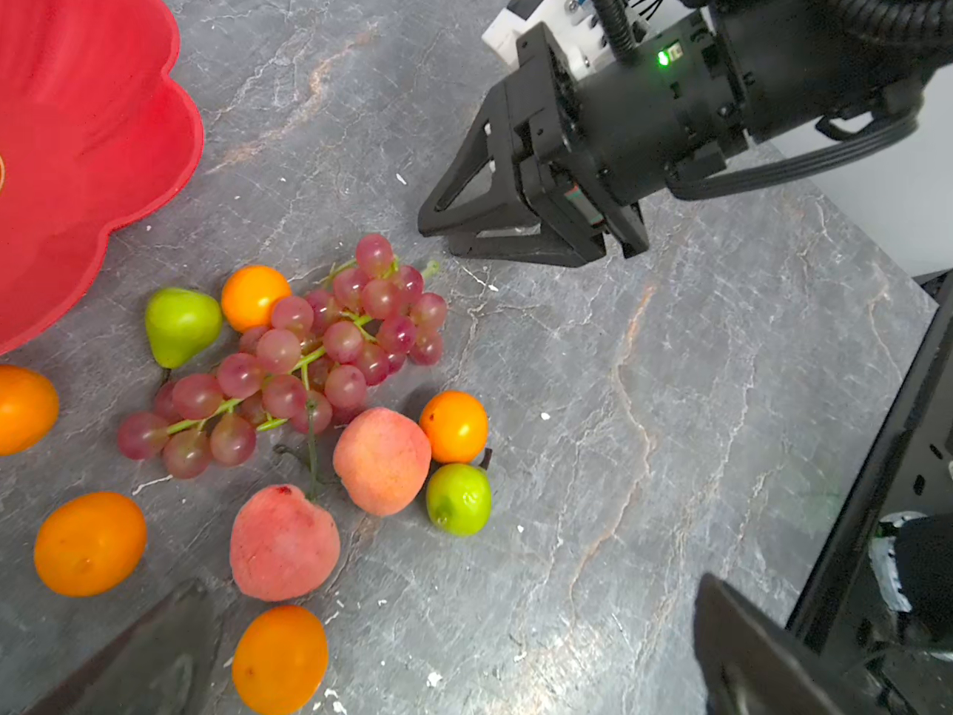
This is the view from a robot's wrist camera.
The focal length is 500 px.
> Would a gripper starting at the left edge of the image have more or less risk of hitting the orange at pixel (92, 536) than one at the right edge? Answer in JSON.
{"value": "more"}
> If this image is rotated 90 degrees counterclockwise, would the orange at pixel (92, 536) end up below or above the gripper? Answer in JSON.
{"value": "below"}
